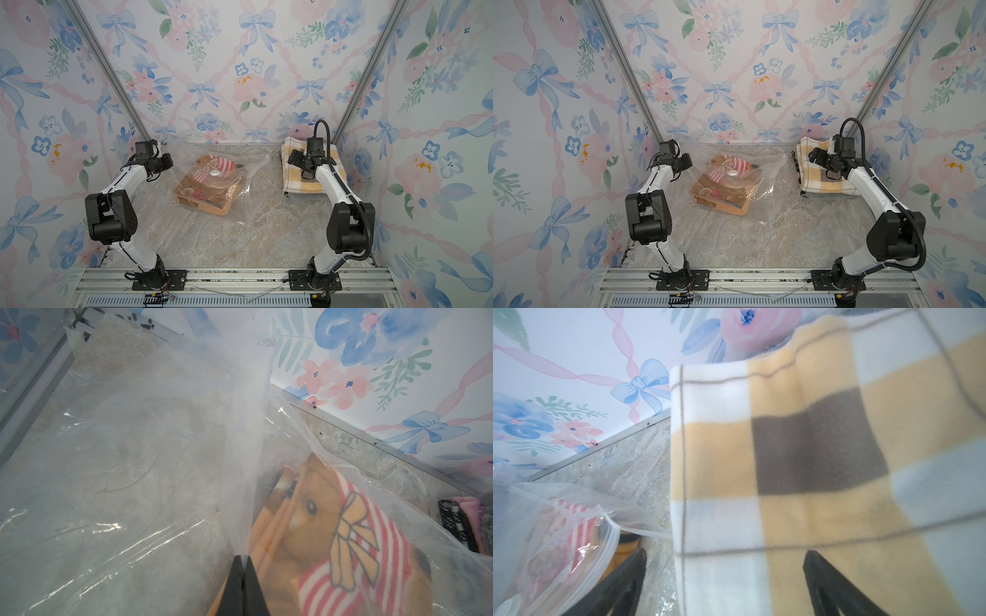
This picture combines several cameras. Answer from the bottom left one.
Operator: How far away does the point at (146, 483) sit from the point where this was shot? I need it in cm.
Robot: 20.6 centimeters.
Operator: depth of the point at (225, 601)
I need it in cm.
Robot: 6.5 centimeters.
Operator: Camera-to-point at (116, 605) range? I need it in cm.
Robot: 17.1 centimeters.
Operator: I need to know which is nearer the camera, the point at (337, 335) or the point at (253, 581).
Robot: The point at (253, 581).
Operator: Camera-to-point at (300, 412) range? I need it in cm.
Robot: 34.0 centimeters.
Operator: Tell me if the point at (400, 341) is beyond 50 centimeters from the camera.
Robot: No.
